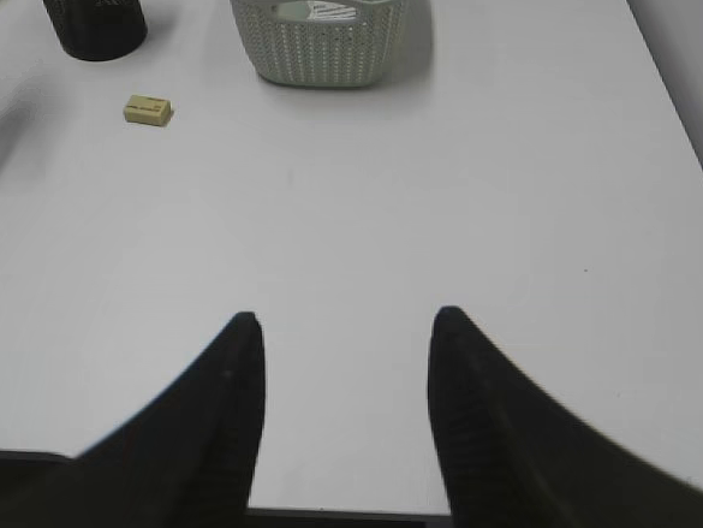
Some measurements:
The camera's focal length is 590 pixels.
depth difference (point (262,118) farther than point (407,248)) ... 73mm
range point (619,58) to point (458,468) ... 552mm
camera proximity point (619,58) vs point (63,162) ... Point (63,162)
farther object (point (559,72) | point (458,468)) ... Point (559,72)
